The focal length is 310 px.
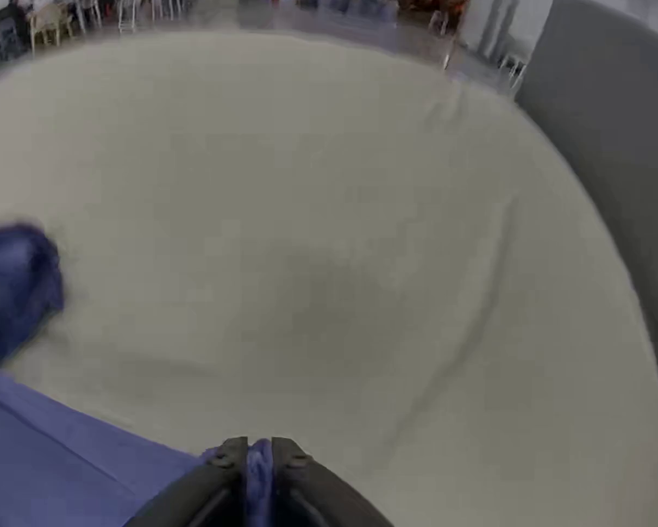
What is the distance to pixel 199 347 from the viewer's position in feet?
1.738

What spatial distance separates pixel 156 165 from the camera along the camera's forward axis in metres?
0.677

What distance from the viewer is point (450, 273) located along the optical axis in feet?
2.261

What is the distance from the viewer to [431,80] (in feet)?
2.678

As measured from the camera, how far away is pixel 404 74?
0.827 m

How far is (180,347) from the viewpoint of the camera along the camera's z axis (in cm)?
52.5

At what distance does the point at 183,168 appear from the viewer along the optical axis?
683 millimetres
